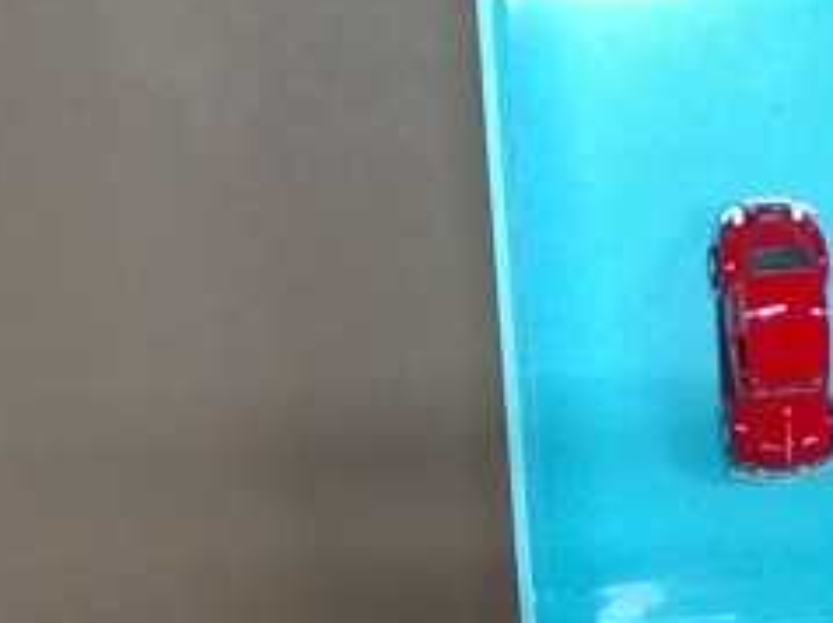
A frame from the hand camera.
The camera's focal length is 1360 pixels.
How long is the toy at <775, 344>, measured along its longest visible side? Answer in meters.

0.109

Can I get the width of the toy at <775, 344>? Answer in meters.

0.042

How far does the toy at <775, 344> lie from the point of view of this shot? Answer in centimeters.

53.2

